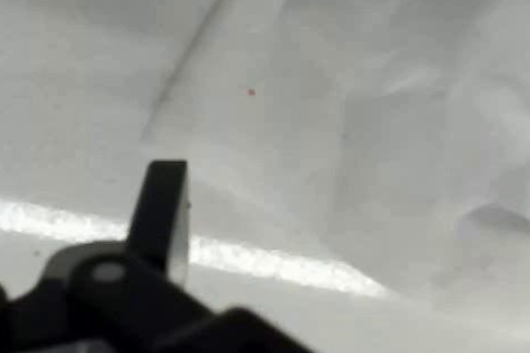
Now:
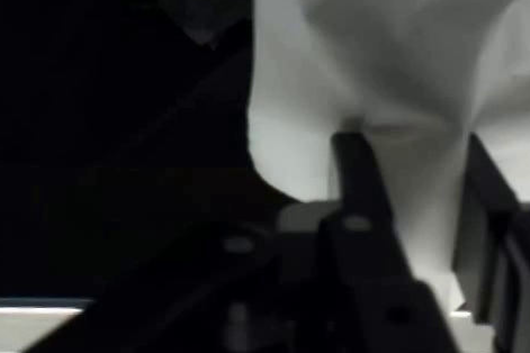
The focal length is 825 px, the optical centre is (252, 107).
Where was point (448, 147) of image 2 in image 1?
moved
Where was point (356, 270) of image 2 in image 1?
on the gripper
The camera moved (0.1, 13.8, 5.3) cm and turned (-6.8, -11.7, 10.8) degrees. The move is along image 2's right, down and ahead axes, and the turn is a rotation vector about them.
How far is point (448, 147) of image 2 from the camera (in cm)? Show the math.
Match in image 1: it moved, so can't triangulate
Estimated depth ≈ 15.9 cm
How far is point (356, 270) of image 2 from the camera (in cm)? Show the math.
Match in image 1: it moves with the camera, so can't triangulate
Estimated depth ≈ 11.1 cm
